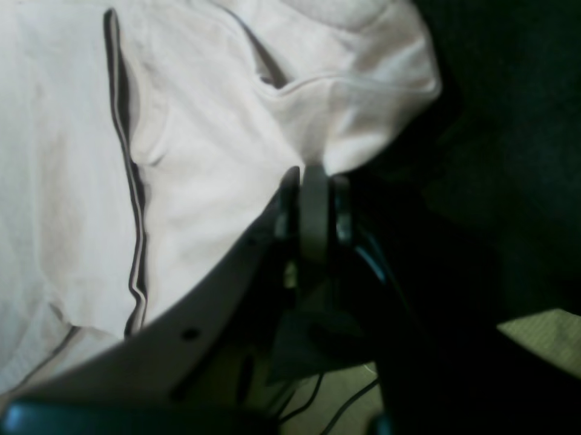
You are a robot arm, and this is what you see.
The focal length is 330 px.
What's the depth of the point at (267, 241) in this frame in inches? Tell me briefly. -> Looks like 3.3 in.
What's the depth of the point at (135, 347) in this frame in inches? Tell me briefly. -> Looks like 2.2 in.
What's the depth of the point at (370, 167) in this frame in inches? Tell me briefly. -> Looks like 3.9 in.
What's the depth of the point at (575, 20) in this frame in inches? Tell me briefly. -> Looks like 2.7 in.
